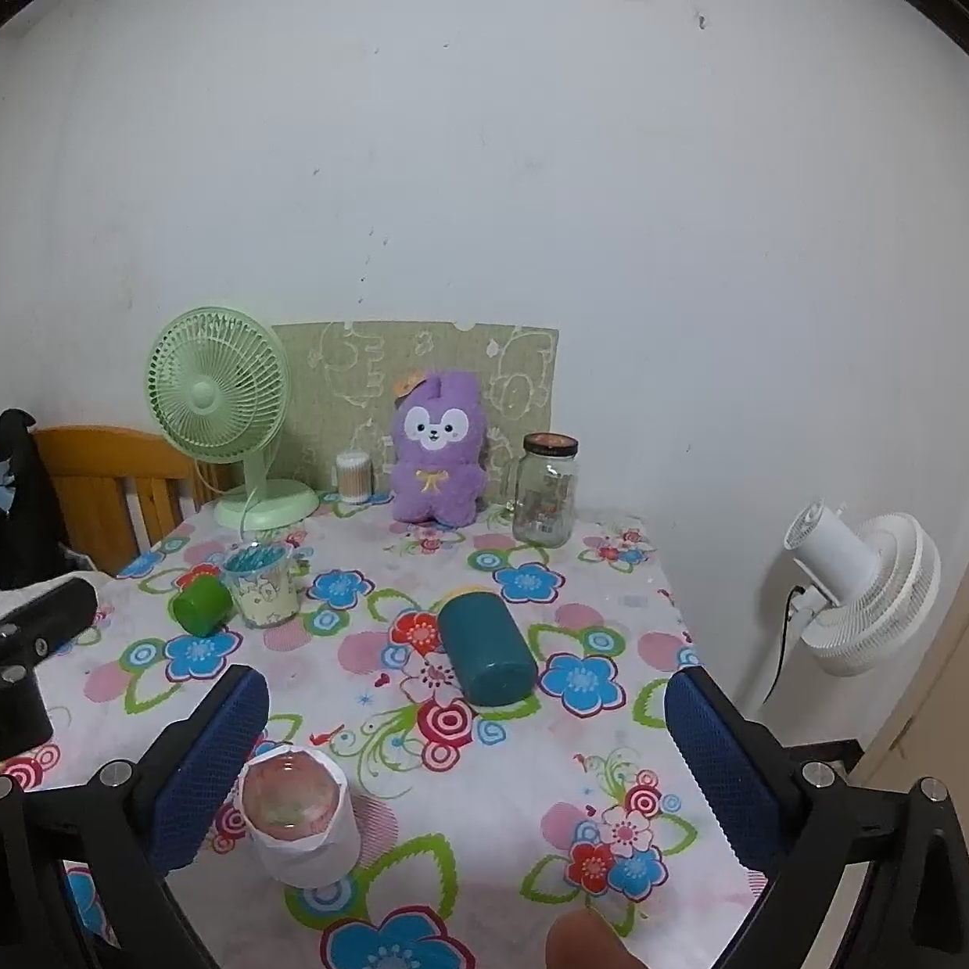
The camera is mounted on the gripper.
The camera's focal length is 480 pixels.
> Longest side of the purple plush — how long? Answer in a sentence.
It's 0.221 m long.
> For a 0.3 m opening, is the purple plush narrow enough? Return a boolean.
true
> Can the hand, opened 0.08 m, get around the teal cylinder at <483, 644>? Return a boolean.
true
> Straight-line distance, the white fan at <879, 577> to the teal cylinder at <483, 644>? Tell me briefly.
About 0.628 m, straight-line.
